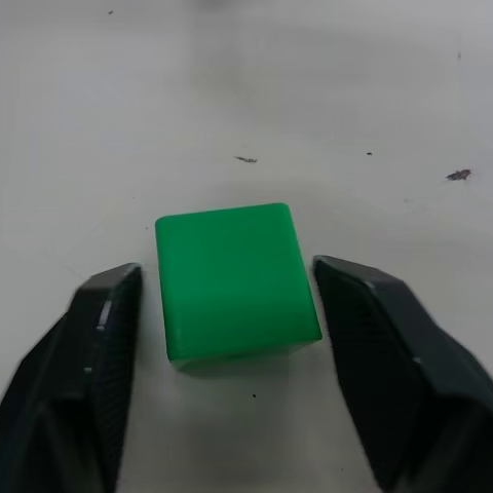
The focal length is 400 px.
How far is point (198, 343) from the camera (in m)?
0.08
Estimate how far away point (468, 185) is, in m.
0.11
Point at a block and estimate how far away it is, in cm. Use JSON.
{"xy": [232, 279], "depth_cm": 8.3}
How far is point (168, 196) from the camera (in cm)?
11.3
